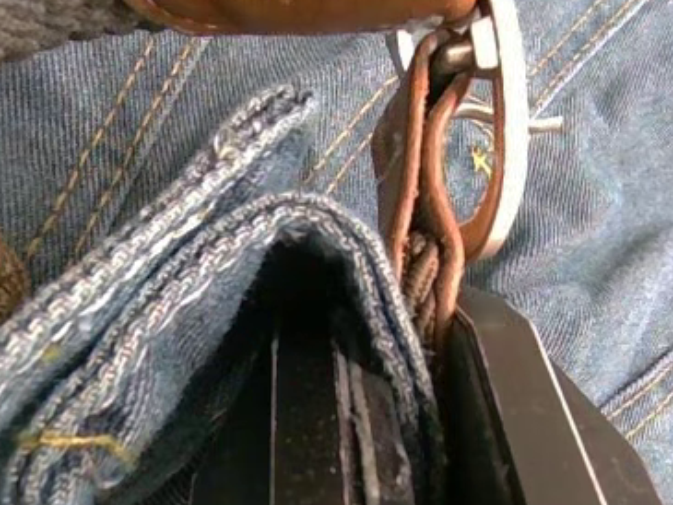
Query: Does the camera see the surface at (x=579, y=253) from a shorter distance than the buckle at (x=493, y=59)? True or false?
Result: false
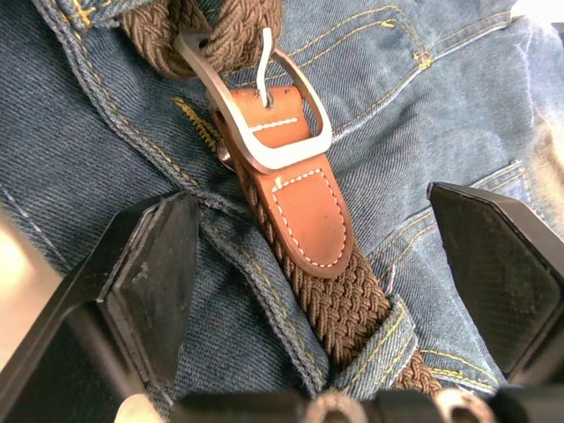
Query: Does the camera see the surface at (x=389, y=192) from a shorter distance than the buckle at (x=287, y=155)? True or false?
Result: false
